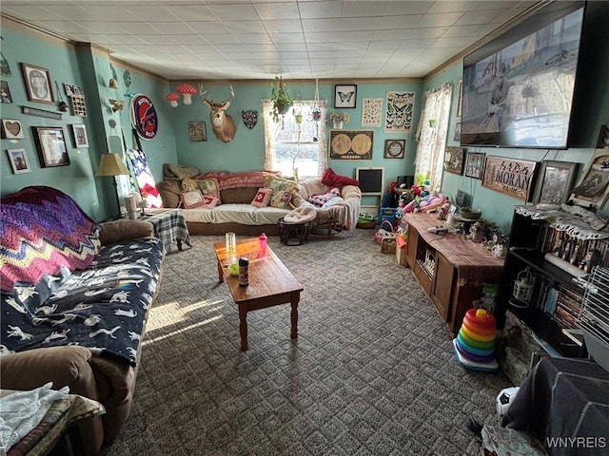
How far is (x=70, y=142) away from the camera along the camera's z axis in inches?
118

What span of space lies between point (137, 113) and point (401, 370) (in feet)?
14.7

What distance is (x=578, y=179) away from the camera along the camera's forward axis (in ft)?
5.56

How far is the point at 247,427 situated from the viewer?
1546mm

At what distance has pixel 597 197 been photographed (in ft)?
4.99

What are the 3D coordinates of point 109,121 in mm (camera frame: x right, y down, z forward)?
(-2270, -1249, 3432)

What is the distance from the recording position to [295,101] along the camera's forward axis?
193 inches

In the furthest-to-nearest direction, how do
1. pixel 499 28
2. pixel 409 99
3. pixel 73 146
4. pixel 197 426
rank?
pixel 409 99
pixel 73 146
pixel 499 28
pixel 197 426

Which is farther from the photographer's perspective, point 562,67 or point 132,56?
point 132,56

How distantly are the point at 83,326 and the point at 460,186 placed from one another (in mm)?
3543

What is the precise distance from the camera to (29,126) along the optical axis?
2498 mm

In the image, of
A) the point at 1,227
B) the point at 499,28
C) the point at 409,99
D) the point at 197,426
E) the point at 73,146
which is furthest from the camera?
the point at 409,99

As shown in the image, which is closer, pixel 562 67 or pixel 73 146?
pixel 562 67

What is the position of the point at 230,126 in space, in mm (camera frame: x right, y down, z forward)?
(-1257, -1728, 5016)

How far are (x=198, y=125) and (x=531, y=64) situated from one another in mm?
4639

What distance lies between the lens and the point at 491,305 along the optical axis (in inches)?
82.0

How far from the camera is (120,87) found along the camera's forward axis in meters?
3.72

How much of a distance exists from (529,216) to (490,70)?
137cm

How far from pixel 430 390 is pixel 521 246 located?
3.58ft

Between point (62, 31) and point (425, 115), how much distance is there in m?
4.41

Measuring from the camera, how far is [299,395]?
1.73 metres

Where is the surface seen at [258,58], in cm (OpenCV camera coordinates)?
(-55, -202, 350)
